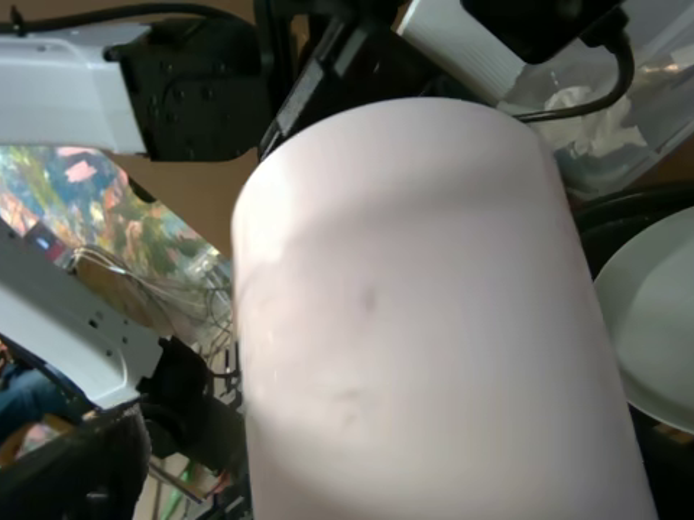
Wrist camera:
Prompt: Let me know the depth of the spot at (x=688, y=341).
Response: 30.3 centimetres.

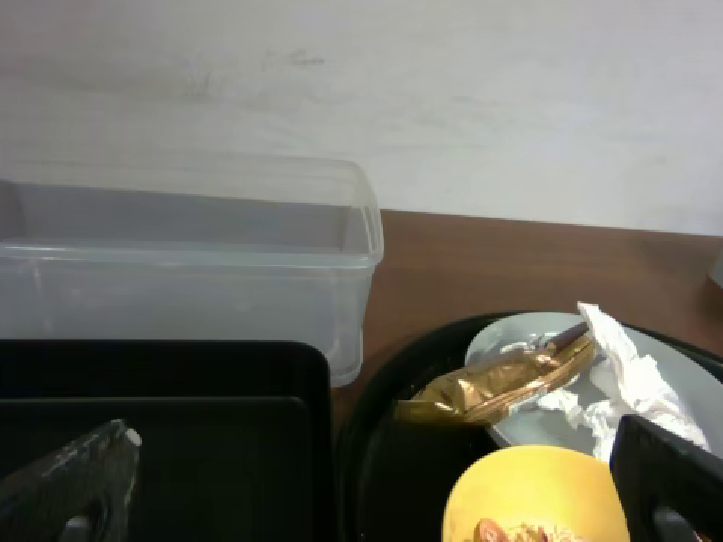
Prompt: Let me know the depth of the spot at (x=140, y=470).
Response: 27.9 centimetres.

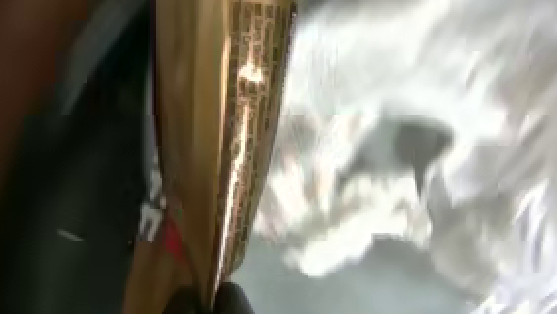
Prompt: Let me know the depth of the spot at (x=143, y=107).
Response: 19.0 centimetres.

